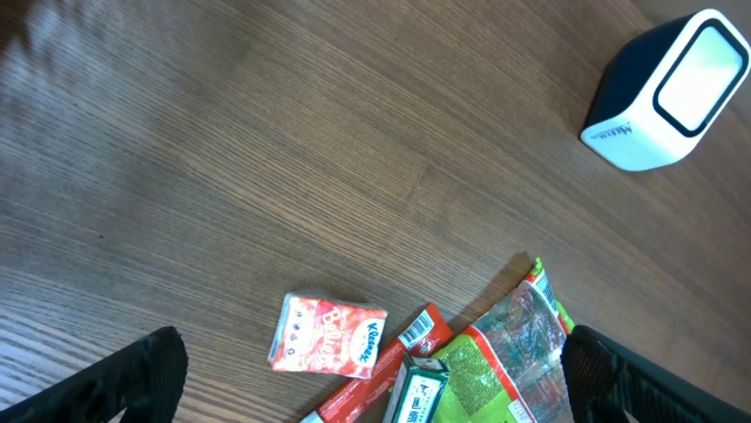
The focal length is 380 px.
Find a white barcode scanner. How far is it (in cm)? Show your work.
Position in the image: (676, 72)
Edges: (618, 53), (712, 121)
Apparent size = √((712 - 618)² + (121 - 53)²) = 116 px
Physical size ≈ 10.5 cm
Distance = focal length × physical size / apparent size = 380 × 10.5 / 116 = 34.4 cm
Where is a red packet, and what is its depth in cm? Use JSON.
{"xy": [428, 334], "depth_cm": 32.1}
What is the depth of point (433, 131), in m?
0.326
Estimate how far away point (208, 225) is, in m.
0.263
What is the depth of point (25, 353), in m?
0.228
